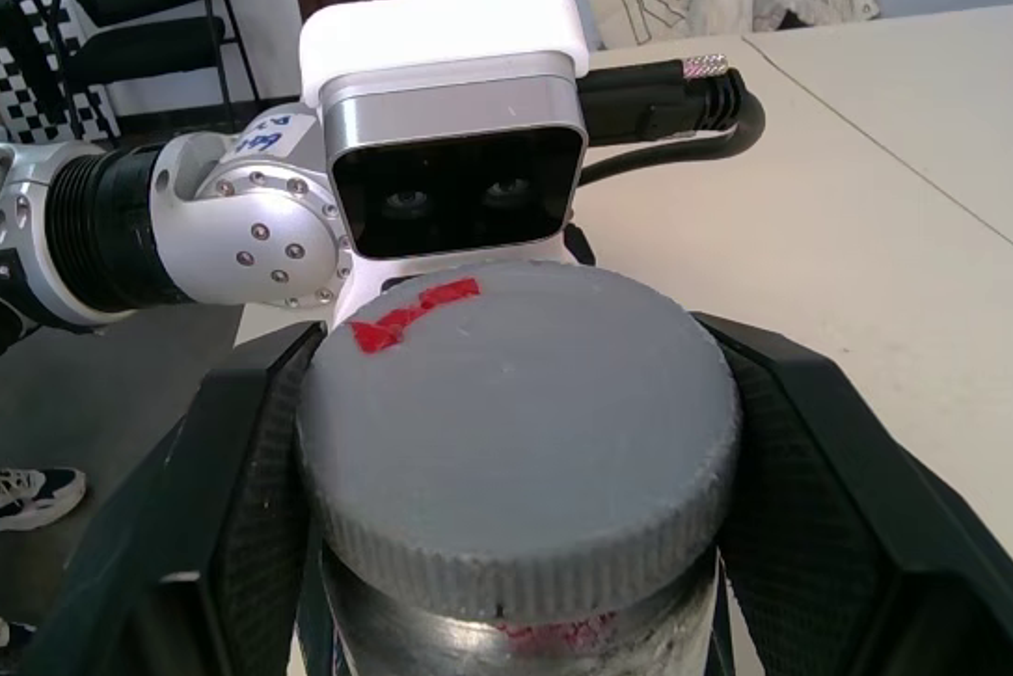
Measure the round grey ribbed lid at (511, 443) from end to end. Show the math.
Physical size ~ 4.4 cm
Endpoints: (302, 443), (736, 443)
Size in the image = 736 - 302 = 434 px
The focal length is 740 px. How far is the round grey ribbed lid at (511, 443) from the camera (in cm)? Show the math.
Distance from the camera = focal length * physical size / size in the image = 740 * 4.4 / 434 = 7.5 cm
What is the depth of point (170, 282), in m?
0.237
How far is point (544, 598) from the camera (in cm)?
6.4
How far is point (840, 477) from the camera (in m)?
0.063
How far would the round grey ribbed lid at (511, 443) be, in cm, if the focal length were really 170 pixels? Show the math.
Distance from the camera = focal length * physical size / size in the image = 170 * 4.4 / 434 = 1.7 cm
